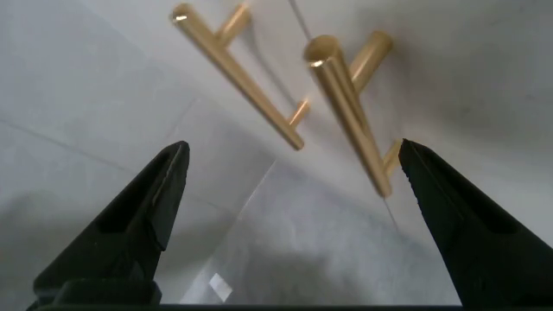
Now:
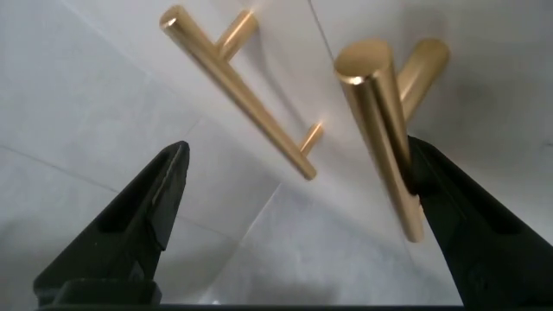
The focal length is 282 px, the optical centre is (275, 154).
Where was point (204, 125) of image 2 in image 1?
[201, 103]
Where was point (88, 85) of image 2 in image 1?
[88, 64]
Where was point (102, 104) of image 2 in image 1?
[102, 83]
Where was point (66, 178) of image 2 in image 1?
[71, 155]
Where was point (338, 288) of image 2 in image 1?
[329, 257]
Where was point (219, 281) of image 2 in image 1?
[218, 252]
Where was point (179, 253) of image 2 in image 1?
[180, 227]
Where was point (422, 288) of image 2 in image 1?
[407, 255]
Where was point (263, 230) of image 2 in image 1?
[260, 204]
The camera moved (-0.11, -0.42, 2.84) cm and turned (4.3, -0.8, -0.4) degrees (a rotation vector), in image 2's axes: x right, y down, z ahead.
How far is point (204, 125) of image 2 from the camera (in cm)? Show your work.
Same point in image 1: (201, 103)
Lens distortion: small
With the camera's turn undone = (201, 103) rotated by (-4.3, 0.8, 0.4) degrees = (206, 124)
Parallax in x = 206 − 204 = 2 px, too small to triangulate
Depth by eye ≈ 63.5 cm
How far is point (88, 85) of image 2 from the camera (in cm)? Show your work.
Same point in image 1: (88, 64)
Lens distortion: small
With the camera's turn undone = (88, 64) rotated by (-4.3, 0.8, 0.4) degrees = (98, 86)
Parallax in x = 98 − 88 = 10 px
Pixels from centre = 98 − 275 = -177 px
Depth = (focal length × move right − pixels from centre × move ahead) / parallax = (282 × (-0.11) − (-177) × 2.84) / 10 = (-31.02 − (-502.68)) / 10 = 471.66 / 10 = 47.2 cm
